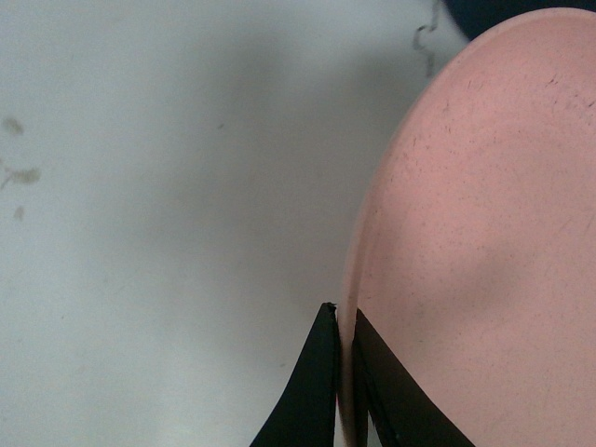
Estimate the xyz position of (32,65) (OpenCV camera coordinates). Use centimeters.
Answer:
(-15.3, -9.4, 21.3)

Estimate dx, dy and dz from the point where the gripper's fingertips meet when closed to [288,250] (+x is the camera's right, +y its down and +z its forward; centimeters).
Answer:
(-1.5, -0.8, 12.4)

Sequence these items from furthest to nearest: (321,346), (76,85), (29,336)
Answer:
(76,85) > (29,336) > (321,346)

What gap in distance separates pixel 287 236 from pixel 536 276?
13.0 centimetres

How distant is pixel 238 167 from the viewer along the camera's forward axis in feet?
0.743

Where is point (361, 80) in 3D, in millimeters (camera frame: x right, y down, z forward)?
(43, -100, 251)

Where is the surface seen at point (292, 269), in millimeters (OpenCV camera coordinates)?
(-3, 25, 224)

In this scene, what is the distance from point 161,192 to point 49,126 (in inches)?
2.86

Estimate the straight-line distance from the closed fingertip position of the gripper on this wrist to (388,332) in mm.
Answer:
32

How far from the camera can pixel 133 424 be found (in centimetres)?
19.6

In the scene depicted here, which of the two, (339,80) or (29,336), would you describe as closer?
(29,336)

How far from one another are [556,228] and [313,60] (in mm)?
174

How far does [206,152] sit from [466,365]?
17.5cm

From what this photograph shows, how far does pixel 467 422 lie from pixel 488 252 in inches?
2.49

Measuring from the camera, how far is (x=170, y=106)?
22.4 centimetres

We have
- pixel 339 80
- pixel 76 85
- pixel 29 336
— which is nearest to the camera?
pixel 29 336

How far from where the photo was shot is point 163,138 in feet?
0.723

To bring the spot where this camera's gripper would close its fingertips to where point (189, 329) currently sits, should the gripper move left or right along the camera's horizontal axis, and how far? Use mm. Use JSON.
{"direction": "left", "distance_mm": 70}

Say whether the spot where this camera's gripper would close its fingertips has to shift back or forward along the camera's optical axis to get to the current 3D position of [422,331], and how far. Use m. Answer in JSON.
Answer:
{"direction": "forward", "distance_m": 0.026}

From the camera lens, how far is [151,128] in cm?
22.0

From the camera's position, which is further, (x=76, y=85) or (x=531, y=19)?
(x=76, y=85)

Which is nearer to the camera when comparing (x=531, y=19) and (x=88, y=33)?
(x=531, y=19)

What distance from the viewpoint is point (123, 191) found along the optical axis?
21.2 centimetres

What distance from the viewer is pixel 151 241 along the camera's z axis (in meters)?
0.211

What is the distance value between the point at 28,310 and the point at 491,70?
0.798 feet

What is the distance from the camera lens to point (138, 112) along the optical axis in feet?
0.721

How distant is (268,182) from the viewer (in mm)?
229
